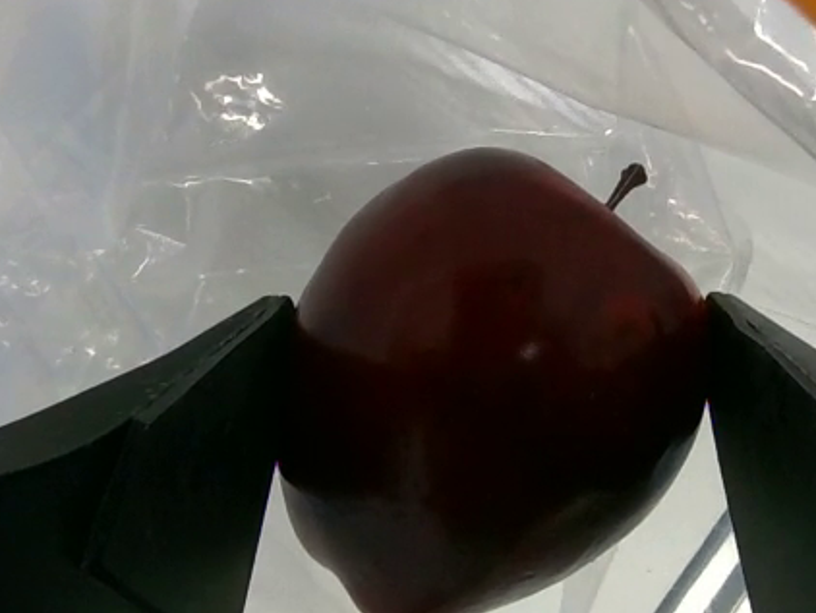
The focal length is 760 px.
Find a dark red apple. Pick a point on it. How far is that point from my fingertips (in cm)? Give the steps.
Where the fingertips would meet: pixel (494, 317), depth ≈ 14.9 cm
Dark red apple: pixel (494, 403), depth ≈ 10.9 cm
Ahead = object depth - fingertip depth = 10.9 - 14.9 = -4.0 cm
Right of the fingertips ≈ 0.0 cm
Down from the fingertips ≈ 0.7 cm
Distance = √(ahead² + right² + down²) = √((-4.0)² + 0.0² + 0.7²) = 4.1 cm
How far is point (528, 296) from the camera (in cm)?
11.2
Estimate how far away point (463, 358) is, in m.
0.110
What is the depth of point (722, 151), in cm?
26.0
